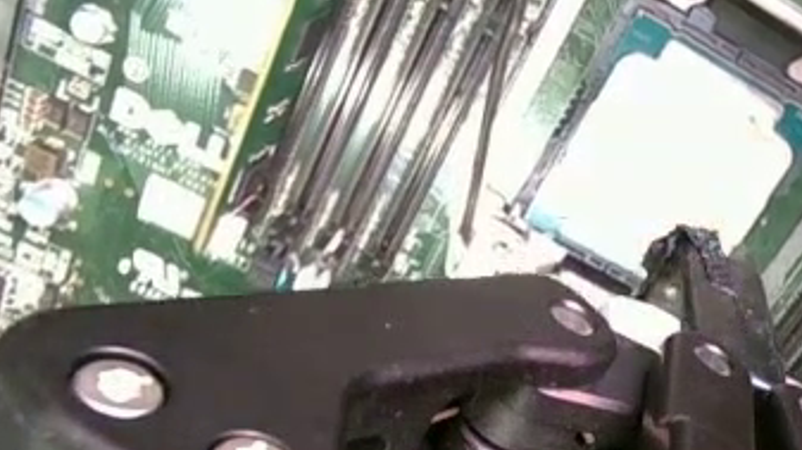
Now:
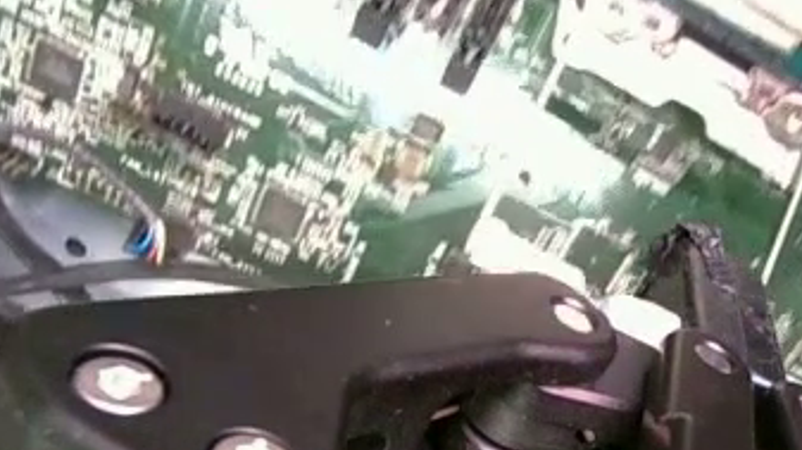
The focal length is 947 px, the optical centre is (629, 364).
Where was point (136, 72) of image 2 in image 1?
[56, 288]
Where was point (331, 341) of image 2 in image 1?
on the gripper
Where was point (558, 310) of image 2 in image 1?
on the gripper
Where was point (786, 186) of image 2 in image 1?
hidden
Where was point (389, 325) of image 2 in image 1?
on the gripper
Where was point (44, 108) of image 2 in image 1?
out of view
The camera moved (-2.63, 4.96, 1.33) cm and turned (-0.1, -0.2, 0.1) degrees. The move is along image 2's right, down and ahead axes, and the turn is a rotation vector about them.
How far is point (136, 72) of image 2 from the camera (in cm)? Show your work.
Same point in image 1: (56, 288)
Lens distortion: small
Corrected for the turn = (56, 288) rotated by (0.1, 0.2, -0.1) degrees = (60, 287)
Parallax in y = 287 - 72 = 215 px
Pixels from centre = 287 - 364 = -77 px
Depth = (focal length * move down - pixels from centre * move ahead) / parallax = (947 * 4.96 - (-77) * 1.33) / 215 = (4697.12 - (-102.41)) / 215 = 4799.53 / 215 = 22.3 cm
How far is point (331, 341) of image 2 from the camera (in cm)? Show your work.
Same point in image 1: it moves with the camera, so can't triangulate
Depth ~ 9.1 cm
